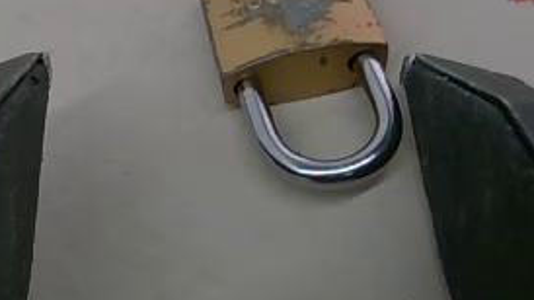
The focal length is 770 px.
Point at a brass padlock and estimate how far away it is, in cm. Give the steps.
Pixel: (289, 12)
Opposite edges: (219, 68), (380, 29)
Size in the image = √((380 − 219)² + (68 − 29)²) = 166 px
Real size ≈ 2.3 cm
Depth = focal length × real size ÷ size in the image = 770 × 2.3 ÷ 166 = 10.7 cm
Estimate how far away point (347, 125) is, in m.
0.107
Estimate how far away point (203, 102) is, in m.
0.115
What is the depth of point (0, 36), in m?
0.129
